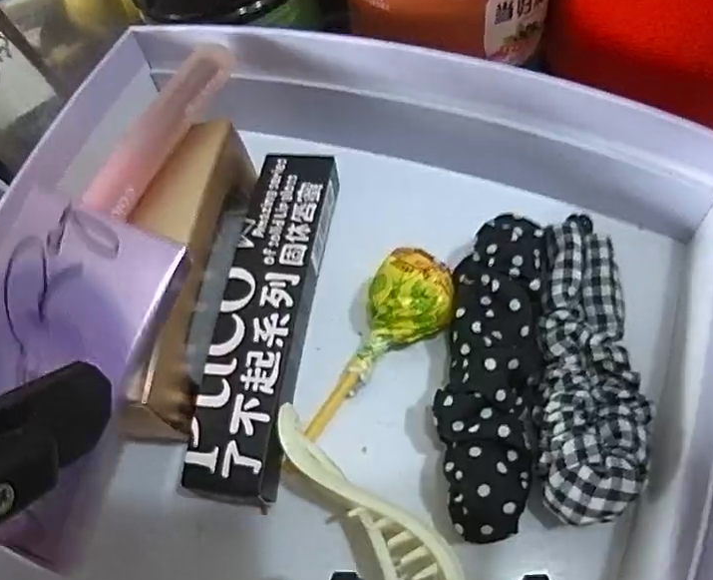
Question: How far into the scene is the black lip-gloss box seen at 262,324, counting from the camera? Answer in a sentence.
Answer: Measured from the camera, the black lip-gloss box seen at 262,324 is 0.184 m away.

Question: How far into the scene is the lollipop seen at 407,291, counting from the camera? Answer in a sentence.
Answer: Measured from the camera, the lollipop seen at 407,291 is 0.179 m away.

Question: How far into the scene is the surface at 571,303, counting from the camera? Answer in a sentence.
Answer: Measured from the camera, the surface at 571,303 is 0.170 m away.

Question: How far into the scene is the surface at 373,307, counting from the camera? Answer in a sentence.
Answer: Measured from the camera, the surface at 373,307 is 0.187 m away.

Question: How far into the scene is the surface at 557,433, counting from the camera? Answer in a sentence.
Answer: Measured from the camera, the surface at 557,433 is 0.151 m away.

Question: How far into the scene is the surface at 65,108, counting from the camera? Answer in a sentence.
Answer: Measured from the camera, the surface at 65,108 is 0.196 m away.

